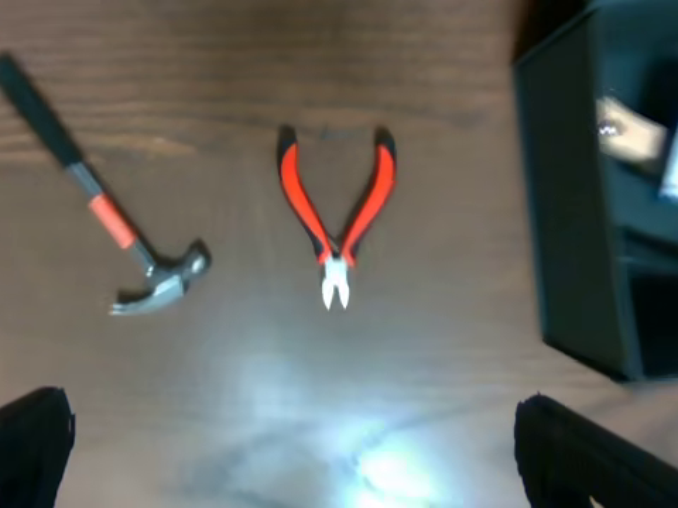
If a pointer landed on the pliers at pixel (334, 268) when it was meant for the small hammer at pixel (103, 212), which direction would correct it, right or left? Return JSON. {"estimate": "left"}
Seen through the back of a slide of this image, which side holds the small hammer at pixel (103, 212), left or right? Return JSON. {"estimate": "right"}
